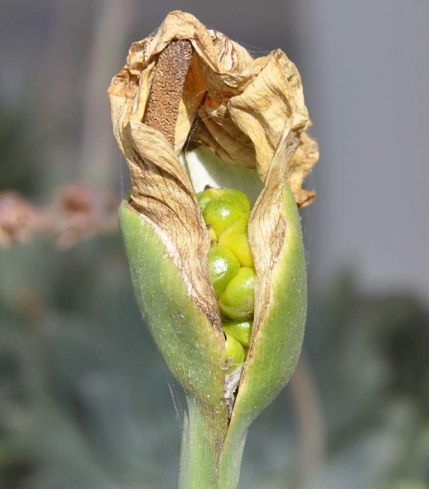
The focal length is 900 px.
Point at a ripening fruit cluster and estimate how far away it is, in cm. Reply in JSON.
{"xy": [230, 264], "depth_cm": 20.1}
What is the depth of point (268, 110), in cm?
21.1
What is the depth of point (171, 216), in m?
0.202
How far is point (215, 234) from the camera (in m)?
0.210
